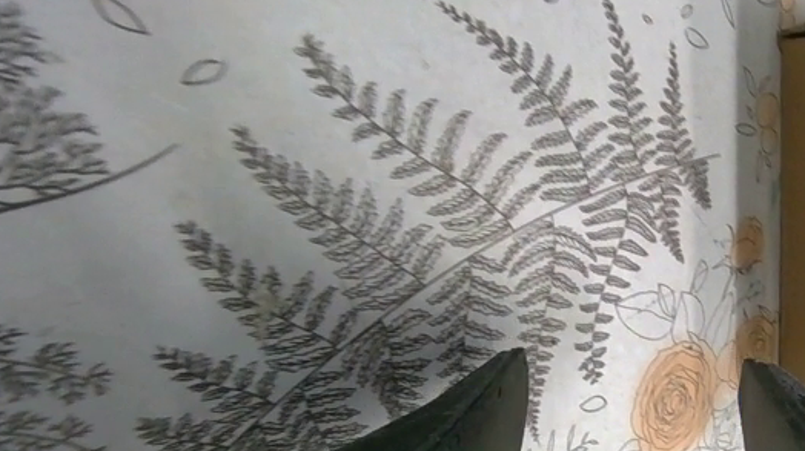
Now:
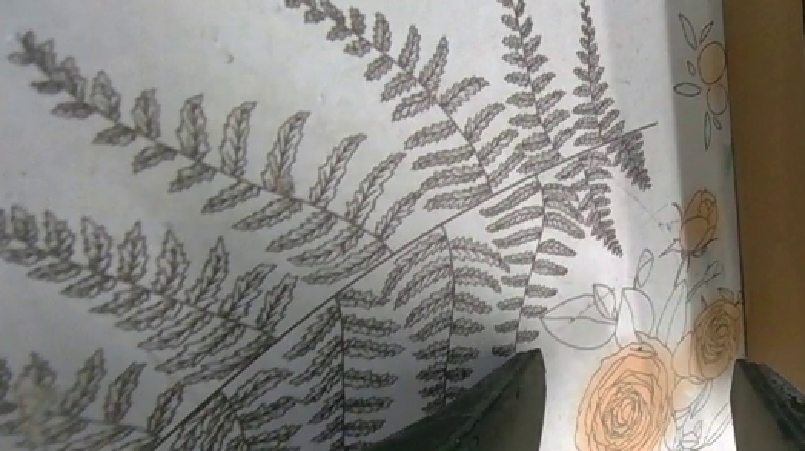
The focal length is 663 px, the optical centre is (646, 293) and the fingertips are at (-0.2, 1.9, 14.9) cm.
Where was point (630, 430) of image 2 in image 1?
[676, 419]
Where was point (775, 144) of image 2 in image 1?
out of view
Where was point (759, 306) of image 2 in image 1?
[793, 325]
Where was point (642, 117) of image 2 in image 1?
[709, 148]
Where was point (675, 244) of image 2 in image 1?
[726, 260]
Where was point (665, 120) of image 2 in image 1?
[727, 153]
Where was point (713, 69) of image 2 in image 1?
[768, 115]
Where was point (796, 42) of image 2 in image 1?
out of view
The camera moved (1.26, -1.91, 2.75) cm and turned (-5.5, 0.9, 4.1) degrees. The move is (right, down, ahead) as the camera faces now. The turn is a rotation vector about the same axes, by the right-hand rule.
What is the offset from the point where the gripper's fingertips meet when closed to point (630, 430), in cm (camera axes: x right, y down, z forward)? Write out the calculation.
In image 1: (676, 419)
Lens distortion: small
With the camera's turn undone = (676, 419) rotated by (5.5, -0.9, -4.1) degrees = (672, 352)
Parallax in y = 352 - 430 = -78 px
Pixels from centre = 352 - 293 = 59 px
Depth = (focal length * move down - pixels from centre * move ahead) / parallax = (663 * (-1.91) - 59 * 2.75) / (-78) = (-1266.33 - 162.25) / (-78) = -1428.58 / (-78) = 18.3 cm
Right of the camera = (x - centre x) * depth / focal length = (630 - 646) * 18.3 / 663 = -0.4 cm
Down from the camera = (y - centre y) * depth / focal length = (430 - 293) * 18.3 / 663 = 3.8 cm
Offset = (right, down, depth) - fingertips = (-0.4, 3.8, 18.3) - (-0.2, 1.9, 14.9) = (-0.2, 1.9, 3.4) cm
If I closed now, would that point be between the fingertips? no
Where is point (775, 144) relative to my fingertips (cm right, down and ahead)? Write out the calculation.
In image 1: out of view, so can't triangulate
Estimated depth ≈ 18.7 cm
Right of the camera = (x - centre x) * depth / focal length = (775 - 646) * 18.7 / 663 = 3.6 cm
Down from the camera = (y - centre y) * depth / focal length = (144 - 293) * 18.7 / 663 = -4.2 cm
Offset = (right, down, depth) - fingertips = (3.6, -4.2, 18.7) - (-0.2, 1.9, 14.9) = (3.8, -6.1, 3.8) cm
If I closed now, would that point be between the fingertips? no
